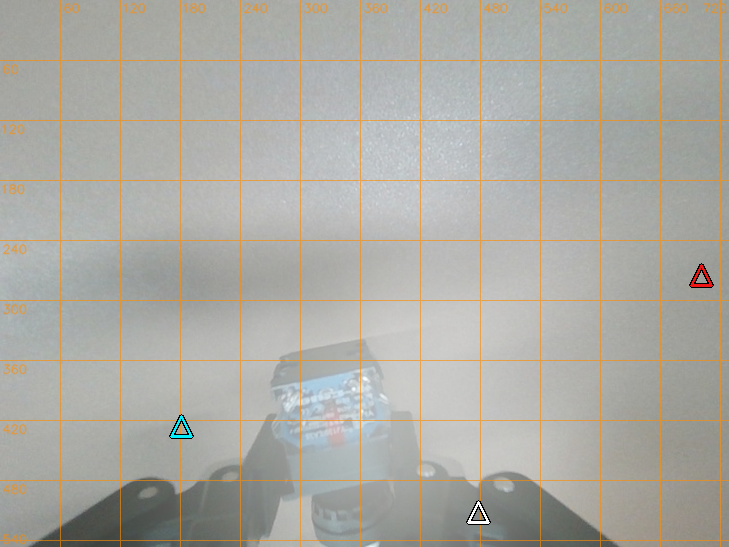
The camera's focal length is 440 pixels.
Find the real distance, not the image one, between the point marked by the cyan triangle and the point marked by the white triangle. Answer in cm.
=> 11.1 centimeters
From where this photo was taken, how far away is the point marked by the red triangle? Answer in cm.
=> 16.2 centimeters
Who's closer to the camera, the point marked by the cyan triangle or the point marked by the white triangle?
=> the point marked by the white triangle
